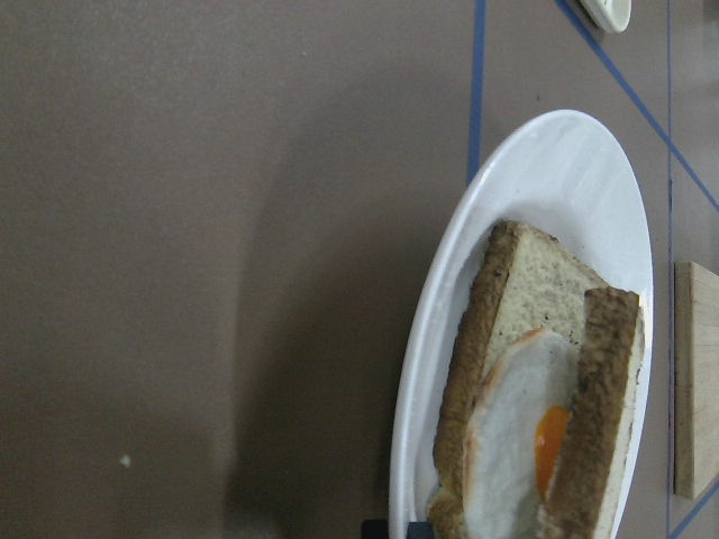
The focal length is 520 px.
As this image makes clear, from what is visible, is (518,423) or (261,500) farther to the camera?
(518,423)

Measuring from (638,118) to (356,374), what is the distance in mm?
410

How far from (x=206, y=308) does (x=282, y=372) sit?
0.03 meters

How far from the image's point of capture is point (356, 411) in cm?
17.5

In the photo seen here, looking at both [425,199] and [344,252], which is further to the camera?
[425,199]

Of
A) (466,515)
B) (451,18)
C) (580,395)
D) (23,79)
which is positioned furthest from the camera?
(451,18)

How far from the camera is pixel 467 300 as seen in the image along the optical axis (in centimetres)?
18.4

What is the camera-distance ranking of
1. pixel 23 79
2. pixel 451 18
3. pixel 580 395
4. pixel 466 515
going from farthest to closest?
pixel 451 18
pixel 580 395
pixel 466 515
pixel 23 79

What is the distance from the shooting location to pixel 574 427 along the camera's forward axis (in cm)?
18.8

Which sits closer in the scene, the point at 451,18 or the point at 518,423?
the point at 518,423

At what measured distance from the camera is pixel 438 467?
168 mm

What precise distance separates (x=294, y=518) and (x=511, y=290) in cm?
10.3

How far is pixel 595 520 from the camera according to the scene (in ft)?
0.56

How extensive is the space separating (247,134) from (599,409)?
152 millimetres

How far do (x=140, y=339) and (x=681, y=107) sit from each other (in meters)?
0.67

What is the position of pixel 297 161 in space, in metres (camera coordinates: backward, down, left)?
(-0.158, -0.034, 0.019)

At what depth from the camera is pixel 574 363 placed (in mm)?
198

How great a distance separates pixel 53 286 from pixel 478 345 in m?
0.12

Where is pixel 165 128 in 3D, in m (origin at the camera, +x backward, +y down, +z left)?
(-0.127, -0.035, 0.047)

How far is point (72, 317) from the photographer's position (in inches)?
4.35

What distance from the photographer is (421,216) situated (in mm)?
205

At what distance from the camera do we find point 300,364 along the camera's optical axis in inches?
6.18

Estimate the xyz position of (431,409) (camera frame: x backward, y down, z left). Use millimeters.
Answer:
(-166, 43, -23)
